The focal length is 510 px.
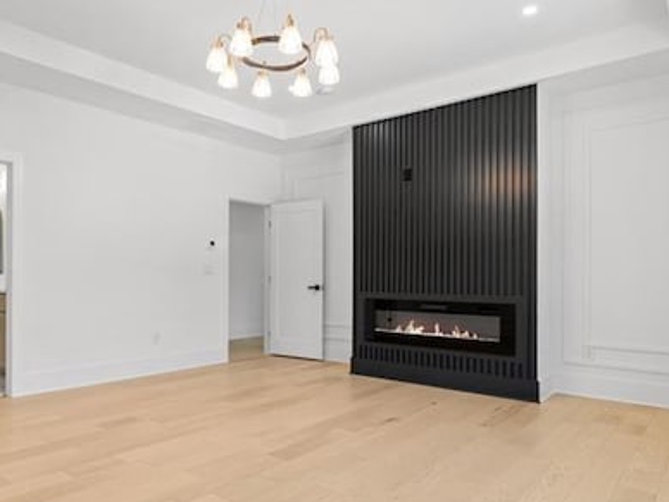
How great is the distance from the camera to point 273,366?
20.8ft

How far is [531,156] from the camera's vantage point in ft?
16.8

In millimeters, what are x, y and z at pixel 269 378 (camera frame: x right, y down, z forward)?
(-735, 1419, 5558)

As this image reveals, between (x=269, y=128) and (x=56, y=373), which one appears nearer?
(x=56, y=373)

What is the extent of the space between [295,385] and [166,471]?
100 inches

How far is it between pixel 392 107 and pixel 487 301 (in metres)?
2.32

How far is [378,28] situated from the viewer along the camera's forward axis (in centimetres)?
441

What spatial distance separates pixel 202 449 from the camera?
3159mm

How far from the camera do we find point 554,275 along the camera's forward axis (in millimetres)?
5373

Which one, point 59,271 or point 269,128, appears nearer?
point 59,271

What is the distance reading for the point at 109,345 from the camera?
5165mm

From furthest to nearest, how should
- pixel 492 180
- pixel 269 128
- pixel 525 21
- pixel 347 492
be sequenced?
pixel 269 128 > pixel 492 180 > pixel 525 21 > pixel 347 492

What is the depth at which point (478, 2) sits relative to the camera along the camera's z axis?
4.10 metres

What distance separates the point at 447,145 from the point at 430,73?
2.41ft

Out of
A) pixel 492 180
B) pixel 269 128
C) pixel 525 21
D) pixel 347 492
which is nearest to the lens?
pixel 347 492

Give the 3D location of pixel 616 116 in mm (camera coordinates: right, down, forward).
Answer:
(2526, -1209, 5240)

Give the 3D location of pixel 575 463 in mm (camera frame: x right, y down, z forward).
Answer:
(1427, 1295, 3277)

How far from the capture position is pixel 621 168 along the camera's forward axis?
519cm

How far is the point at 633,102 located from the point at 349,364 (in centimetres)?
402

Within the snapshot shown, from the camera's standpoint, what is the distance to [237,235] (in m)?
8.96

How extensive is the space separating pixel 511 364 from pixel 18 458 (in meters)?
4.20

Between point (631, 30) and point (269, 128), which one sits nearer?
point (631, 30)

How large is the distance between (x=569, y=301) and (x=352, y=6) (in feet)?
11.3
